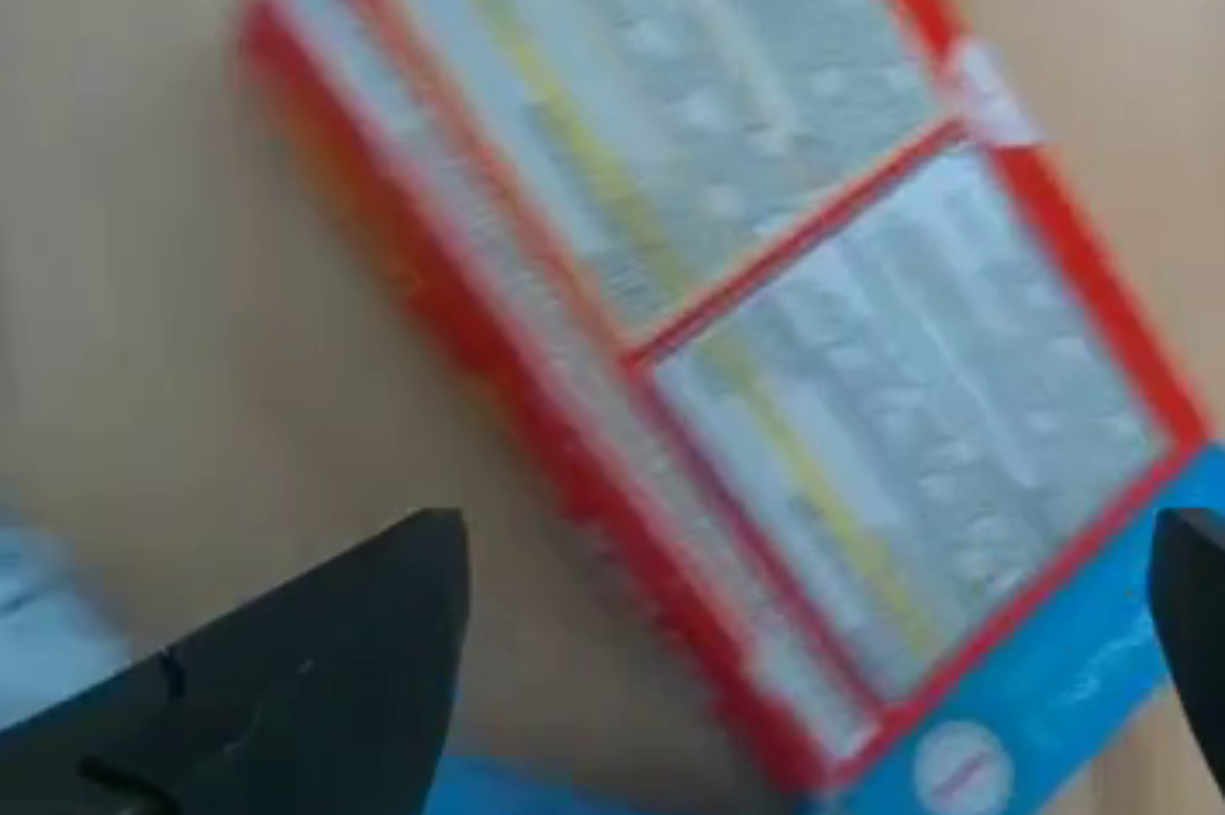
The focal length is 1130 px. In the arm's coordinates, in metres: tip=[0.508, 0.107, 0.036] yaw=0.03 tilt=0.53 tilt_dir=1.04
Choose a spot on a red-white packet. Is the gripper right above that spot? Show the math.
Red-white packet: pixel (740, 353)
Going straight down, the gripper lands at: (783, 561)
Offset right in the image ≈ -0.004 m
Offset up in the image ≈ 0.022 m
Image right, in the arm's axes = (cos(yaw), sin(yaw)) = (cos(0.03), sin(0.03)) = (1.000, 0.030)
Image up, in the arm's axes = (-sin(yaw), cos(yaw)) = (-0.030, 1.000)
Move = offset right · image right + offset up · image up = -0.004 · (1.000, 0.030) + 0.022 · (-0.030, 1.000) = (-0.005, 0.022) m
Goal = tip + move = (0.508, 0.107) + (-0.005, 0.022) = (0.503, 0.129) m
Distance to move = √((-0.005)² + 0.022²) = 0.023 m
Lined up (within 0.02 m)? 0.023 ≥ 0.02, so no
